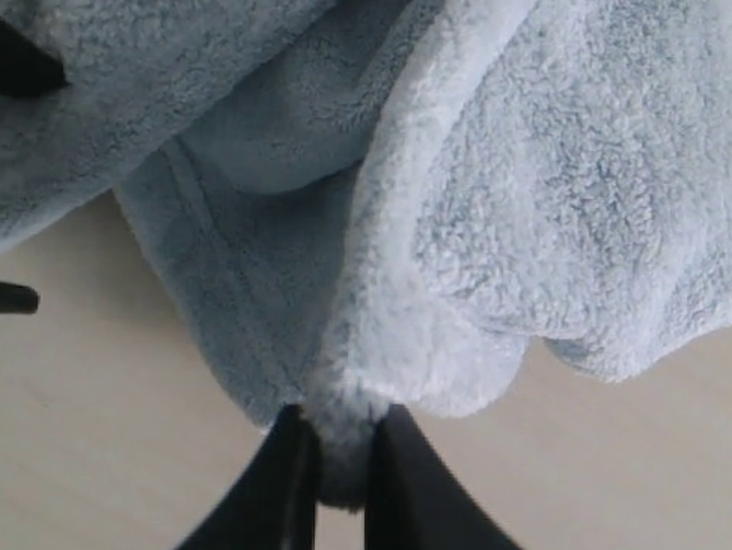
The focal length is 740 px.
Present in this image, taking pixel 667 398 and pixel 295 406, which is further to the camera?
pixel 667 398

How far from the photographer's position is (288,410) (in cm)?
11.3

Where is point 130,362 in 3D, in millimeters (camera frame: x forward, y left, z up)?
(233, 74, -27)

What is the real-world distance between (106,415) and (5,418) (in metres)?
0.029

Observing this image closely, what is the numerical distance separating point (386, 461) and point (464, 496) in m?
0.012

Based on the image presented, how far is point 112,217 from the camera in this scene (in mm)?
237

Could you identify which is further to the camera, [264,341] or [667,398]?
[667,398]

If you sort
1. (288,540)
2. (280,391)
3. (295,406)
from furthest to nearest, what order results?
(280,391), (295,406), (288,540)

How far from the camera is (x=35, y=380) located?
0.750 ft

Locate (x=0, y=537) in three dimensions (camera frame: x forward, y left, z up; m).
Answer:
(0.222, 0.109, -0.078)

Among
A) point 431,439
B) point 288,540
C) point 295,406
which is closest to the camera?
point 288,540

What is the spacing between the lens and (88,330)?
0.232 meters

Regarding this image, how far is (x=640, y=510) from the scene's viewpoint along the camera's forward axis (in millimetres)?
250

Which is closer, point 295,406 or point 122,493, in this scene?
point 295,406

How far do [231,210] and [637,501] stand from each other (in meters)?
0.163

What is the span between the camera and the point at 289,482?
0.090 m

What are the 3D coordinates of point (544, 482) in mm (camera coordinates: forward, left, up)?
(246, -58, -68)

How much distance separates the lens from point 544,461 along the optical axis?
9.74 inches

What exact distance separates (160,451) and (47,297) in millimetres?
60

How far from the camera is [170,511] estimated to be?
230 millimetres

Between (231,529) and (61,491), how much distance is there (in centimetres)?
17.0

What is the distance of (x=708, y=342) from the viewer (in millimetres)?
261

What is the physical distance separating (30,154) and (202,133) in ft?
0.160
